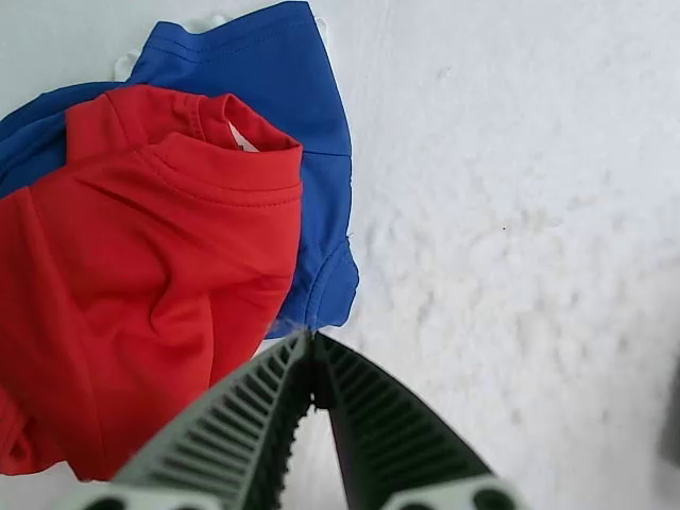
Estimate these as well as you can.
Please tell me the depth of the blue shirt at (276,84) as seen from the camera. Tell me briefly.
The blue shirt at (276,84) appears at a camera distance of 10.9 in.
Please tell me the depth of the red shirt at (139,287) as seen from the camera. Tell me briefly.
The red shirt at (139,287) appears at a camera distance of 9.2 in.
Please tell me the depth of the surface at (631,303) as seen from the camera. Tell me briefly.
The surface at (631,303) appears at a camera distance of 11.0 in.
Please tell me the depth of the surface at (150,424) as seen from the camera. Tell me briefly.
The surface at (150,424) appears at a camera distance of 9.2 in.
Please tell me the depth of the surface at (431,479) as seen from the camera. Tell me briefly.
The surface at (431,479) appears at a camera distance of 3.1 in.
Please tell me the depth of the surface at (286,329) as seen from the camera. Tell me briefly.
The surface at (286,329) appears at a camera distance of 10.8 in.
